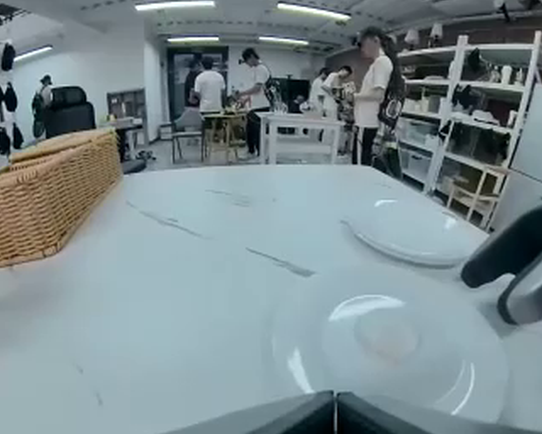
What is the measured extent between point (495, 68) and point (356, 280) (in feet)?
10.619

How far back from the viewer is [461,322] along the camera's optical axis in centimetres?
14.4

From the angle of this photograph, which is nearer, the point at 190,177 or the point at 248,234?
the point at 248,234

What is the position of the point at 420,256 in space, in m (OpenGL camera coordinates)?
(0.143, -0.035, -0.215)

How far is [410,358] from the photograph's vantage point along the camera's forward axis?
0.126 m

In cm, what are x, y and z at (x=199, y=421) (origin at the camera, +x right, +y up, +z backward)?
(-4.1, -9.9, -10.4)

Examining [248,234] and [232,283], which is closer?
[232,283]

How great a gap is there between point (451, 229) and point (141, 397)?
361 mm

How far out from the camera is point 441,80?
2568 millimetres

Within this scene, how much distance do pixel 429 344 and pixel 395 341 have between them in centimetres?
2.5

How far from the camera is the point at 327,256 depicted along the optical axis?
9.30 inches

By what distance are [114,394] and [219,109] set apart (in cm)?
447.0

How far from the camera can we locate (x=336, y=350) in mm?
139

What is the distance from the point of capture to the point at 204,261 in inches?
9.24

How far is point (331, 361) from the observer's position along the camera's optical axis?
13.2 cm

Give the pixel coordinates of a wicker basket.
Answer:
(46, 192)

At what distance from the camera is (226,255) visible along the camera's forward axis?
0.799 ft

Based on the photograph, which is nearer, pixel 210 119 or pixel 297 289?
pixel 297 289
